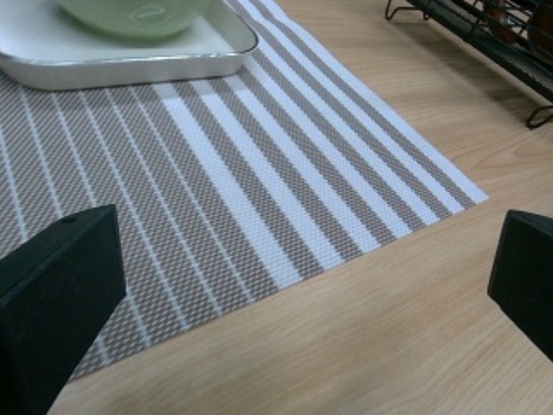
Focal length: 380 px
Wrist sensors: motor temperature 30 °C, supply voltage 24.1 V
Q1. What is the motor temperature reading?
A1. The motor temperature reading is 30 °C.

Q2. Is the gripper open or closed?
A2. Open

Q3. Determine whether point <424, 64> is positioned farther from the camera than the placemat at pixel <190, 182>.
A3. yes

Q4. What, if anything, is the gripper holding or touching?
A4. Nothing

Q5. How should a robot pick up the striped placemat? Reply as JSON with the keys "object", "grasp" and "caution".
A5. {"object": "striped placemat", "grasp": "pinch a free corner or edge", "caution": "clear whatever is resting on it first"}

